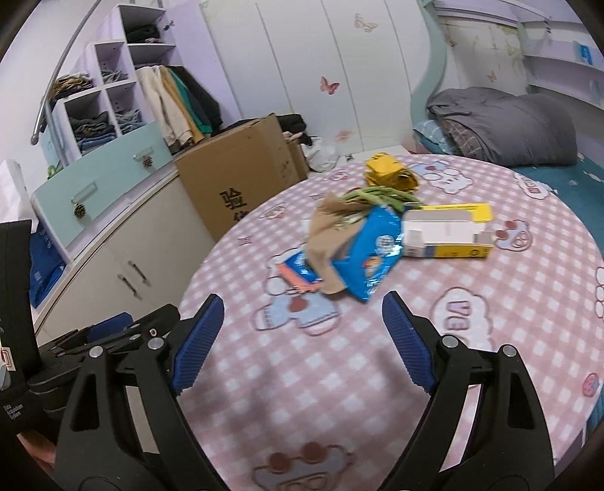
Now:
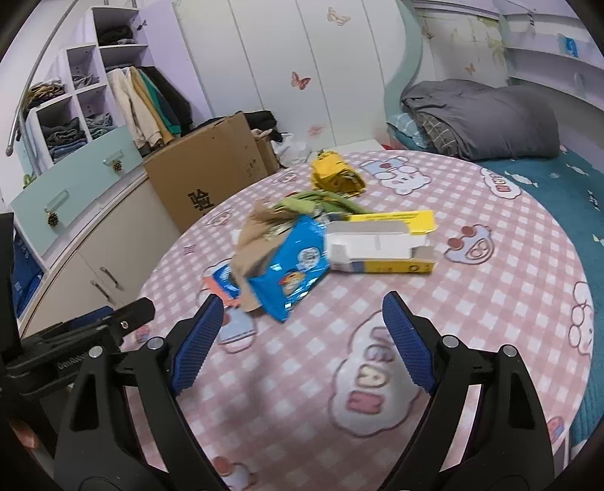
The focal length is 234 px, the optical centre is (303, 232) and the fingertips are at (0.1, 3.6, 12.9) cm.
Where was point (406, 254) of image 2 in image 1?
[470, 239]
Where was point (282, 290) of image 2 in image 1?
[364, 273]
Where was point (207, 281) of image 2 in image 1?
[280, 268]
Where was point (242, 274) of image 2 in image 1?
[326, 258]
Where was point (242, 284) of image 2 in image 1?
[324, 268]
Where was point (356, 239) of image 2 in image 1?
[429, 225]
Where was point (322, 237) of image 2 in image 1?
[397, 225]
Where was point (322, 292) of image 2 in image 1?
[398, 275]
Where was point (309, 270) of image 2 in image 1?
[386, 255]
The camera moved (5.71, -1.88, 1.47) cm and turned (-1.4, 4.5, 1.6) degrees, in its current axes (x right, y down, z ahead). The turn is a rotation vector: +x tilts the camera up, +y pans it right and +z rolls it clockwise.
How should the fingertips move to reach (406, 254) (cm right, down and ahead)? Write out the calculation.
Match in image 1: (470, 239)
Lens distortion: too large to triangulate
Estimated depth ≈ 16.6 cm
Right of the camera ≈ 7.9 cm
Down from the camera ≈ 1.7 cm
From the fingertips = (right, down, depth) - fingertips = (7.9, 1.7, 16.6) - (0.1, 3.6, 12.9) = (7.8, -1.9, 3.7) cm
Would the fingertips close on that exact spot? no
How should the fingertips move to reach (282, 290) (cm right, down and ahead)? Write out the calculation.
Match in image 1: (364, 273)
Lens distortion: small
Corrected for the turn = (364, 273) rotated by (1.4, -4.5, -1.6) degrees = (346, 265)
Shift in x = 346 - 282 = 64 px
Pixels from centre = 346 - 303 = 43 px
Depth = (focal length * move right - pixels from centre * move ahead) / shift = (234 * 5.71 - 43 * 1.47) / 64 = (1336.14 - 63.21) / 64 = 1272.93 / 64 = 19.9 cm
Right of the camera = (x - centre x) * depth / focal length = (282 - 303) * 19.9 / 234 = -1.8 cm
Down from the camera = (y - centre y) * depth / focal length = (290 - 232) * 19.9 / 234 = 4.9 cm
From the fingertips = (right, down, depth) - fingertips = (-1.8, 4.9, 19.9) - (0.1, 3.6, 12.9) = (-1.9, 1.3, 7.0) cm
Would the fingertips close on that exact spot? no
